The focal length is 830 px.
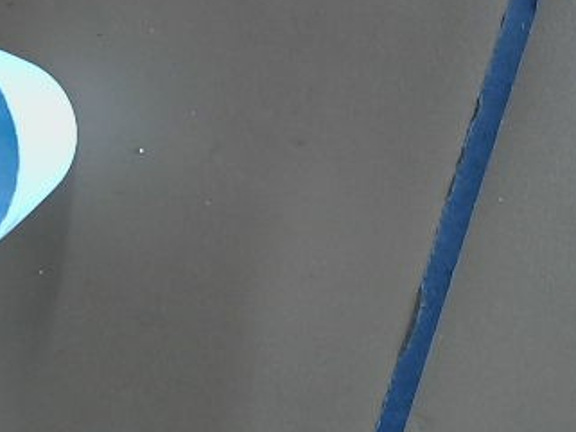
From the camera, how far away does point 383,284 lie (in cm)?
30.8

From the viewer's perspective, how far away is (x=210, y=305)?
0.313 metres

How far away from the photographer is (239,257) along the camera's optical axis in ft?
1.014

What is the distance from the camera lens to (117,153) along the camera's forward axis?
1.000 feet

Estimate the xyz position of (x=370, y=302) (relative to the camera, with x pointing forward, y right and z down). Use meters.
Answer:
(0.309, 0.030, 0.031)

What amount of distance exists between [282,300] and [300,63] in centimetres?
8.7

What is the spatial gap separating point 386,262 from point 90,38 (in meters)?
0.136

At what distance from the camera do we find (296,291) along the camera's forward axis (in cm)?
31.0

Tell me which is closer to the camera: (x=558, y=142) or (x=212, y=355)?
(x=558, y=142)

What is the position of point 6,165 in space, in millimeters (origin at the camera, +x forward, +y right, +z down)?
(307, -106, -19)

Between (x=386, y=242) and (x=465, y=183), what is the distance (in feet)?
0.115

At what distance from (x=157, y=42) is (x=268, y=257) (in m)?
0.089

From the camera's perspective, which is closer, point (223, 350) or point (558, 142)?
point (558, 142)

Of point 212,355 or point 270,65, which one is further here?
point 212,355

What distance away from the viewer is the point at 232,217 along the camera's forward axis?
307mm

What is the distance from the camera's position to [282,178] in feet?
0.994

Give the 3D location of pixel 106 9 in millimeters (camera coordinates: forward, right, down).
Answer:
(296, -66, -76)

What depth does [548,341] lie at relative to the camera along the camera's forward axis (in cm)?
30.8

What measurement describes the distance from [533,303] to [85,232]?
0.166m

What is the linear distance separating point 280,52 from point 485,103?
7.4 cm

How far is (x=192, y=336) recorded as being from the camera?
31.5 cm
